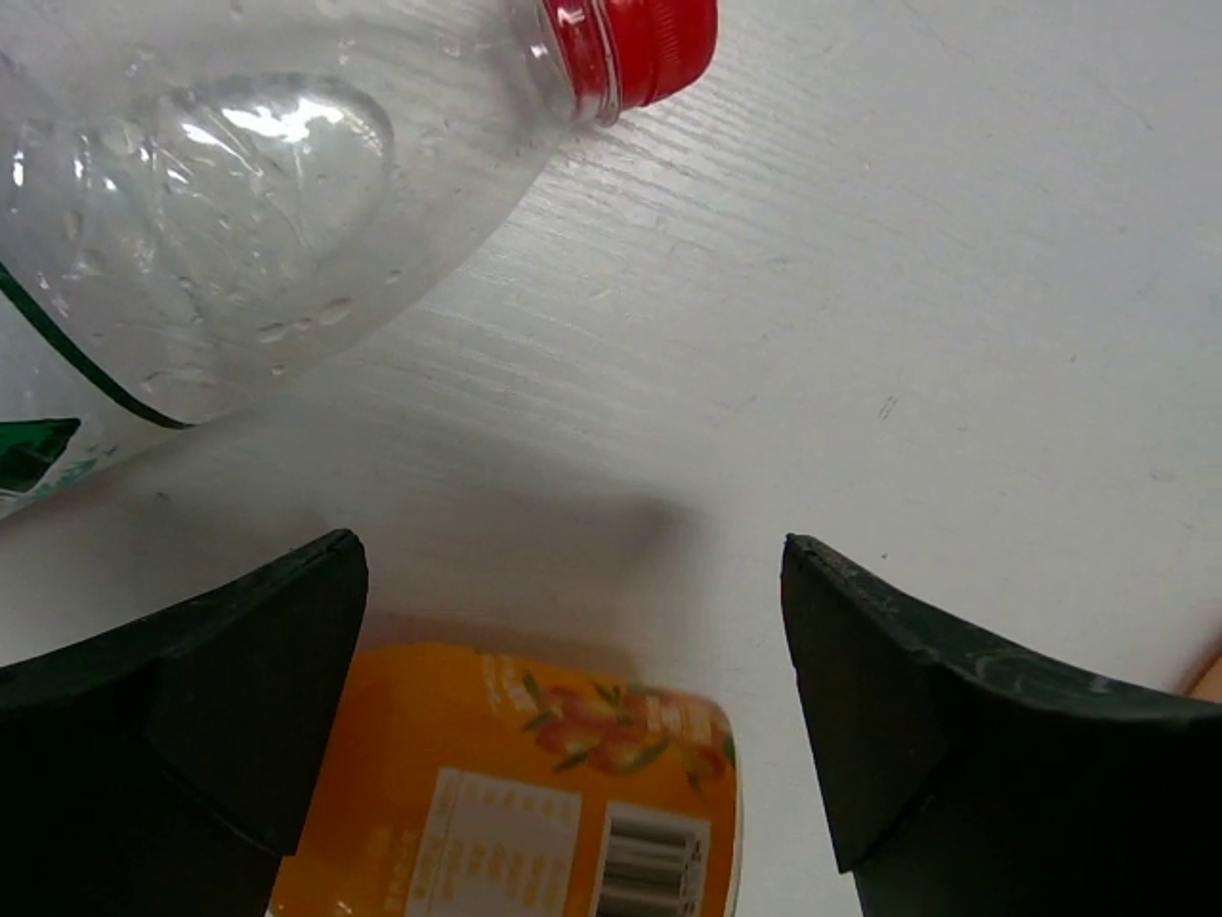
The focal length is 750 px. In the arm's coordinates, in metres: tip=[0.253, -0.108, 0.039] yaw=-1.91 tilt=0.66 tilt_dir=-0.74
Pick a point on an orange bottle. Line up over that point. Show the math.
Orange bottle: pixel (493, 784)
Where the gripper would land: (539, 505)
Error right in the picture ≈ -0.022 m
Error up in the picture ≈ -0.026 m
Picture right, in the arm's axes = (cos(yaw), sin(yaw)) = (cos(-1.91), sin(-1.91)) = (-0.333, -0.943)
Picture up, in the arm's axes = (-sin(yaw), cos(yaw)) = (0.943, -0.333)
Move = error right · picture right + error up · picture up = -0.022 · (-0.333, -0.943) + (-0.026) · (0.943, -0.333) = (-0.017, 0.029) m
Goal = tip + move = (0.253, -0.108) + (-0.017, 0.029) = (0.236, -0.079) m
Distance to move = √((-0.017)² + 0.029²) = 0.034 m
Already lined up (within 0.02 m)? 0.034 ≥ 0.02, so no
